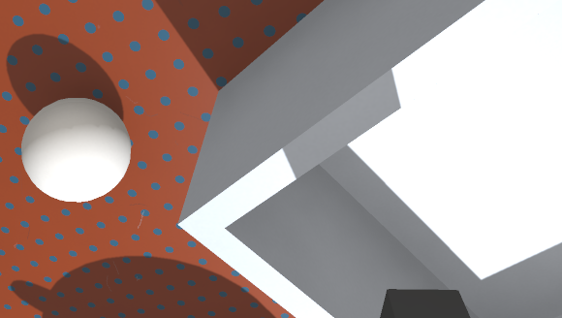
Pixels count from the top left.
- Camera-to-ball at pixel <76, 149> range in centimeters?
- Close to 13.2 cm.
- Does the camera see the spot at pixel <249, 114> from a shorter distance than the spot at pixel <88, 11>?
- yep
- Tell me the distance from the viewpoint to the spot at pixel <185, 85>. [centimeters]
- Somewhere near 15.0 cm.
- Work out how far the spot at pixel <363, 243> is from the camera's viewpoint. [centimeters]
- It's roughly 15.3 cm from the lens.
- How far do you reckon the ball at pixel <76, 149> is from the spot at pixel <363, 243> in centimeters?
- ~8.6 cm
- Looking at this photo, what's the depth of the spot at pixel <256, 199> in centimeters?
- It's roughly 9.8 cm from the lens.
